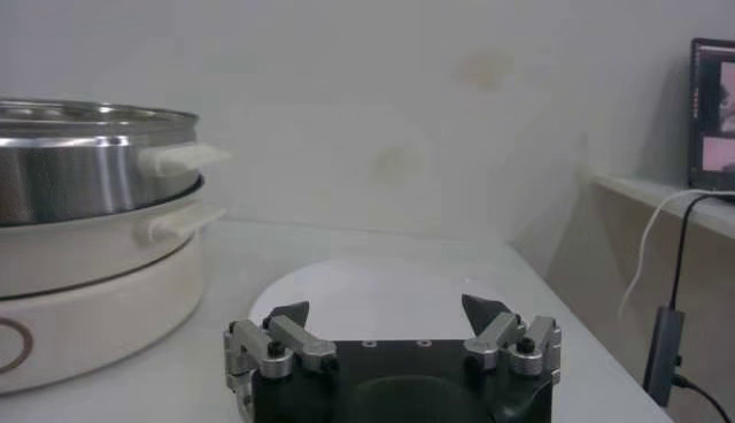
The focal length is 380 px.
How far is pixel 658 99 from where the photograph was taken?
707 millimetres

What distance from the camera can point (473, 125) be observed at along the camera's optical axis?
71.4cm

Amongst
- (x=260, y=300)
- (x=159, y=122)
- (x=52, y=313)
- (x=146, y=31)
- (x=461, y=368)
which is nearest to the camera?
(x=461, y=368)

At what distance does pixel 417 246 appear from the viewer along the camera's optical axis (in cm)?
71.3

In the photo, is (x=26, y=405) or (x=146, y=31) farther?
(x=146, y=31)

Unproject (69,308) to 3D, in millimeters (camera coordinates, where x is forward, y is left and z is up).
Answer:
(309, 247, -76)

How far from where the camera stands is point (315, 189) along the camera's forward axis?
741 mm

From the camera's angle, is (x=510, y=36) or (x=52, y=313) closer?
(x=52, y=313)

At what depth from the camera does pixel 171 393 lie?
1.080ft

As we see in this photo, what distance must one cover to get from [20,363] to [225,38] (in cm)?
57.4

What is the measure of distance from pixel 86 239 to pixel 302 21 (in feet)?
1.717

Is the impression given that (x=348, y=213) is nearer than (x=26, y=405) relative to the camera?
No

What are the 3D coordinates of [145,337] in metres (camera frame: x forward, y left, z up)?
(0.364, 0.218, -0.117)

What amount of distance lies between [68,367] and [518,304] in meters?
0.509

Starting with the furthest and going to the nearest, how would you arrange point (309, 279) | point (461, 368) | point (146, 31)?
point (146, 31) > point (309, 279) > point (461, 368)

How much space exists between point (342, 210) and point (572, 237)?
47.0 cm

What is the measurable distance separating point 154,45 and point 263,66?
0.651ft

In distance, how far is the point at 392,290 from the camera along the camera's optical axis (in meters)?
0.522

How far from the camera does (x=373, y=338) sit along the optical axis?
42.2 cm

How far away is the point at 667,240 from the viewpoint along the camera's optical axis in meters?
0.772

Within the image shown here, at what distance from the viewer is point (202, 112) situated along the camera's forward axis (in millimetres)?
706

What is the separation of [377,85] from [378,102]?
0.030 m

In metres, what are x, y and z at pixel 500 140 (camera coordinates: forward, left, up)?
(0.721, -0.244, 0.142)
